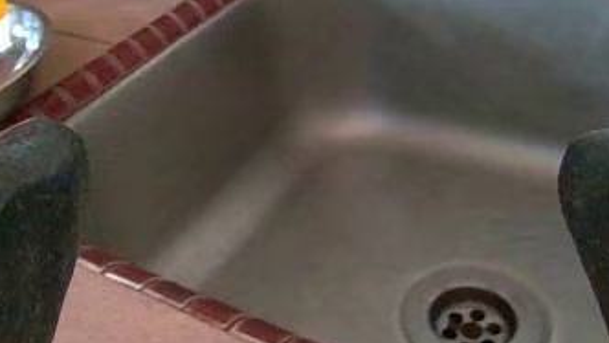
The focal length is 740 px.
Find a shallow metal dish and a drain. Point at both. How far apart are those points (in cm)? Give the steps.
Shallow metal dish: at (13, 43), depth ≈ 39.1 cm
Drain: at (474, 321), depth ≈ 43.9 cm
Difference across the image ≈ 30.4 cm
Depth difference = 43.9 - 39.1 = 4.8 cm
Straight-line distance = sqrt(difference across the image^2 + depth difference^2) = sqrt(30.4^2 + 4.8^2) = 30.8 cm
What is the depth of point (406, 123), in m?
0.56
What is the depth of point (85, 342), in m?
0.24
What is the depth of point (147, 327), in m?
0.25
